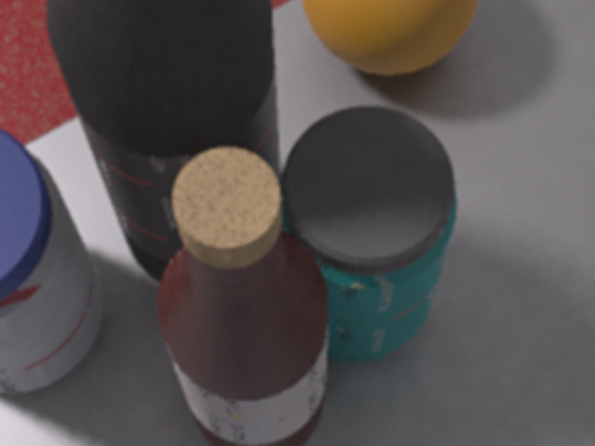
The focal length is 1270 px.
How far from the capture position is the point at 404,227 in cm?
46.1

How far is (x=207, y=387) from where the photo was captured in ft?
1.457

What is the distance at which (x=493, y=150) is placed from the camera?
2.014ft

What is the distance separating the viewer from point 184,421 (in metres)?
0.566

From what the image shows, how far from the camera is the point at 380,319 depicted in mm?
511

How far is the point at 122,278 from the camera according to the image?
59.1cm

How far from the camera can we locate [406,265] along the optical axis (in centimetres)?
46.8

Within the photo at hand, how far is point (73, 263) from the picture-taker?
0.510 meters

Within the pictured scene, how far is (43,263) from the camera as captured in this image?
48.1cm
